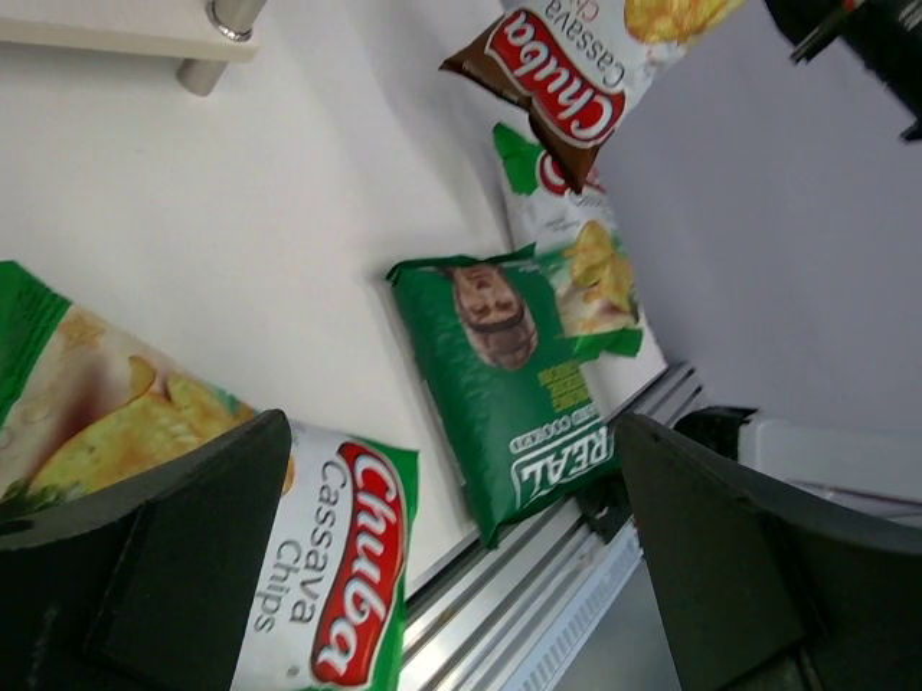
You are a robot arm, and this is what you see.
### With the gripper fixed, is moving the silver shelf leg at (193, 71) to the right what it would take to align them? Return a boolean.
True

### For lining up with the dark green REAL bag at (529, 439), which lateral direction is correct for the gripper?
Right

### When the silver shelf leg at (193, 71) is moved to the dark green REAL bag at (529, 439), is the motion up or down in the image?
Down

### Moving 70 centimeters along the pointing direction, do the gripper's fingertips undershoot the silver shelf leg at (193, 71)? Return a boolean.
False

